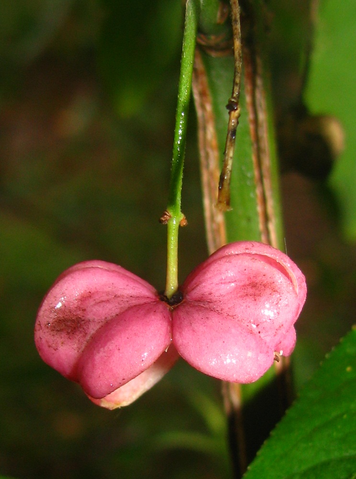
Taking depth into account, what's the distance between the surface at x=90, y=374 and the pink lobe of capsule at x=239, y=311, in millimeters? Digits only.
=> 8
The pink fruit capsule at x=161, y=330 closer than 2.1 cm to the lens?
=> no
